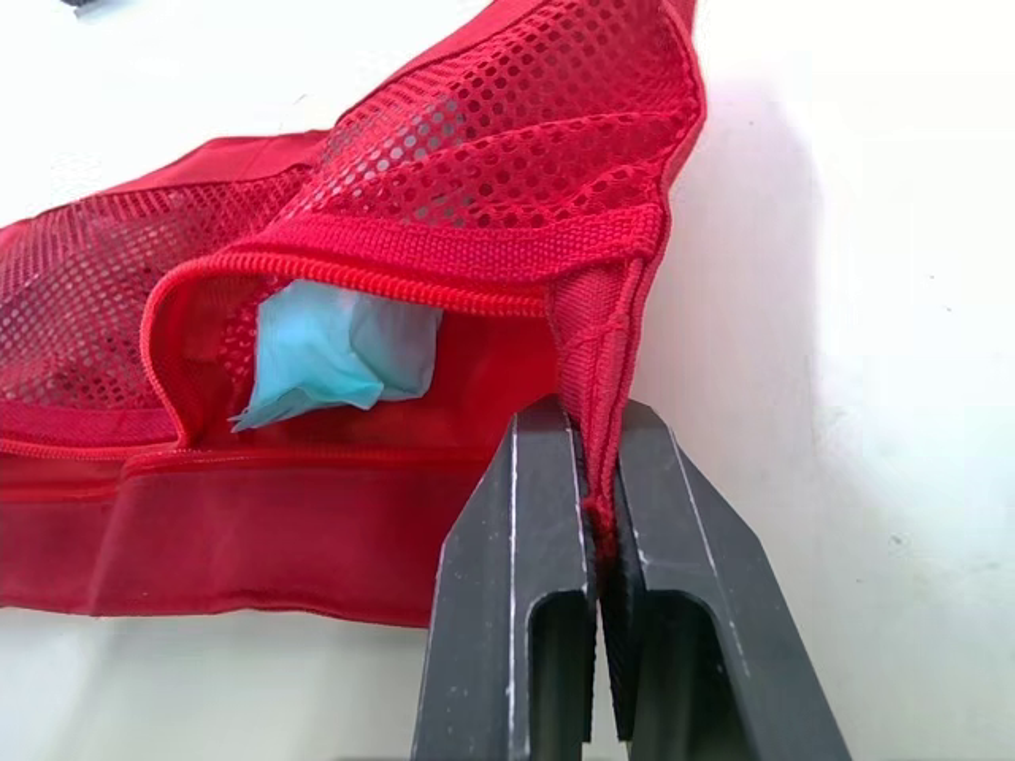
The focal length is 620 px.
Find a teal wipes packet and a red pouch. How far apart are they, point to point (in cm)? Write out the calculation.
Teal wipes packet: at (337, 347), depth ~ 11.7 cm
Red pouch: at (492, 189), depth ~ 10.9 cm
Difference in the image plane ~ 4.0 cm
Depth difference = 11.7 - 10.9 = 0.8 cm
Straight-line distance = sqrt(difference in the image plane**2 + depth difference**2) = sqrt(4.0**2 + 0.8**2) = 4.1 cm
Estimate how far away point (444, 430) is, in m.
0.12
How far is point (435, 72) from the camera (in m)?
0.14
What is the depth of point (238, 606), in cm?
11.7
